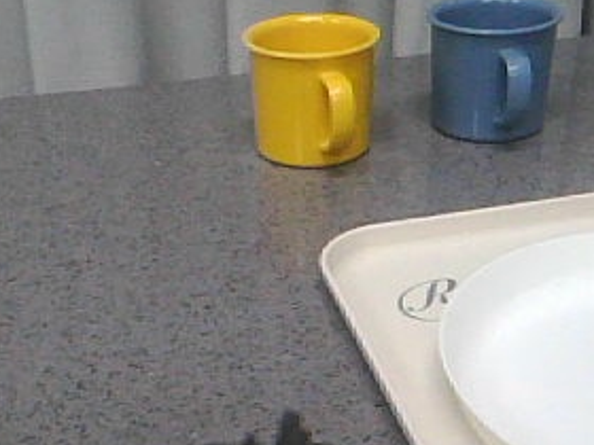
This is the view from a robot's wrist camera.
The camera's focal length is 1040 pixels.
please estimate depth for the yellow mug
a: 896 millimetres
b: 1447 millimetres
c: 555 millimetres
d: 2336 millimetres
c

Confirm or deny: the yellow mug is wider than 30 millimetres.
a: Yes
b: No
a

